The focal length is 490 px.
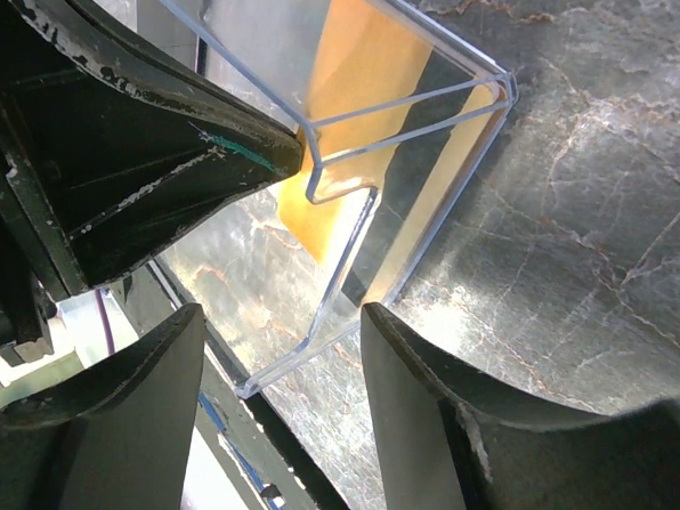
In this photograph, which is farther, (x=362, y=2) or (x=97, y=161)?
(x=362, y=2)

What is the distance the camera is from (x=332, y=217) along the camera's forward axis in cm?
17.5

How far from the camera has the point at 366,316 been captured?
140 millimetres

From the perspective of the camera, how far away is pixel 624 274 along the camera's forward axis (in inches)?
4.53

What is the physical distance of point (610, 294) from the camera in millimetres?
119

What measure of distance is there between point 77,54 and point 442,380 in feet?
0.290

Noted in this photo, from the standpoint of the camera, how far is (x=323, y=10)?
0.152 metres

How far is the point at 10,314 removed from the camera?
0.105 metres

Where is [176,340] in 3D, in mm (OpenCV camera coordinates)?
(-37, 19, 107)

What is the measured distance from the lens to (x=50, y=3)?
0.083 meters

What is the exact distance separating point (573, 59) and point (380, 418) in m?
0.090

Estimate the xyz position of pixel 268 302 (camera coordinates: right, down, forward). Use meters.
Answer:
(-0.037, 0.024, 0.247)

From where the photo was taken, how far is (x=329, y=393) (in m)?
0.231

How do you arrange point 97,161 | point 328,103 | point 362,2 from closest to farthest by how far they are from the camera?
1. point 97,161
2. point 362,2
3. point 328,103

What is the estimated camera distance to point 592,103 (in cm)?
10.8

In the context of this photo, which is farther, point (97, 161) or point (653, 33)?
point (97, 161)

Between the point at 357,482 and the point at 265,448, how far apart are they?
0.325ft

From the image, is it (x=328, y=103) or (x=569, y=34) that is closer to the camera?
(x=569, y=34)

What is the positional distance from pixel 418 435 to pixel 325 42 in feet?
0.389

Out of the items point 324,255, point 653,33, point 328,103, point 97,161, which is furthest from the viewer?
point 324,255

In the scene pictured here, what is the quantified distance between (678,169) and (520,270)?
0.140 ft

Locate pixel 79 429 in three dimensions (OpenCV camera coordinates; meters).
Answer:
(-0.032, 0.021, 0.057)

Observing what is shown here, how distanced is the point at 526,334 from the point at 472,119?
0.059 metres
